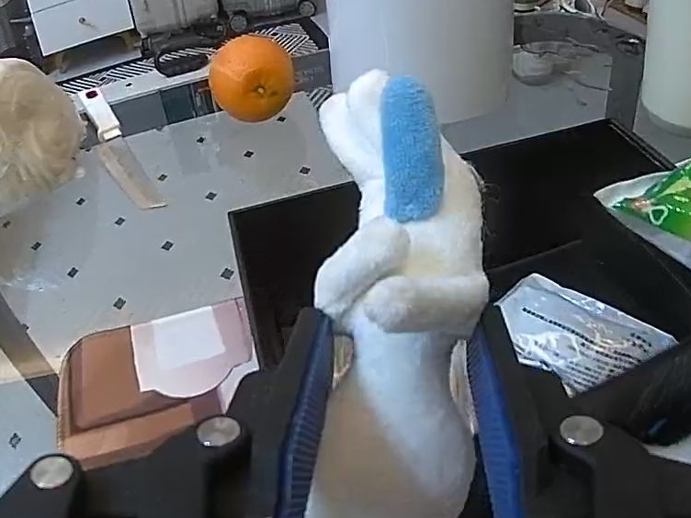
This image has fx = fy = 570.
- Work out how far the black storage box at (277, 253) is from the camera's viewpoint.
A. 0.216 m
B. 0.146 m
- A.
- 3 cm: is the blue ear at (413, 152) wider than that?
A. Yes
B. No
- B.
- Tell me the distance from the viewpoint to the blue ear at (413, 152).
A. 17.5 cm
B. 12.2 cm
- B.
